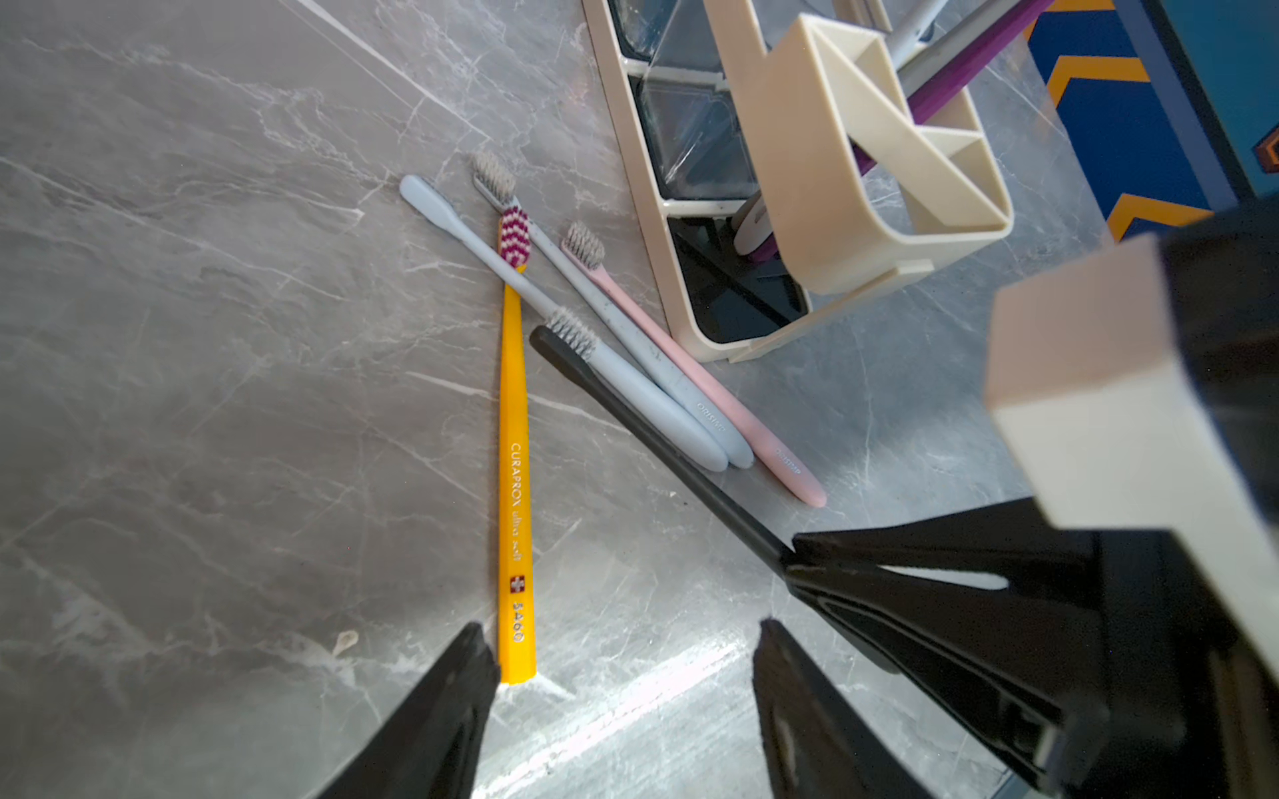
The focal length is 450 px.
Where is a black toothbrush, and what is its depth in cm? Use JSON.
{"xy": [757, 536], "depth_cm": 16.4}
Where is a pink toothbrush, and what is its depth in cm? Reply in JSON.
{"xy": [583, 248], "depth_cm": 20.6}
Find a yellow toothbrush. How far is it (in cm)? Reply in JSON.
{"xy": [517, 642], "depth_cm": 16.6}
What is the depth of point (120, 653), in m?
0.133
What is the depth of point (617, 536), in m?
0.197
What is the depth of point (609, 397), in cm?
18.9
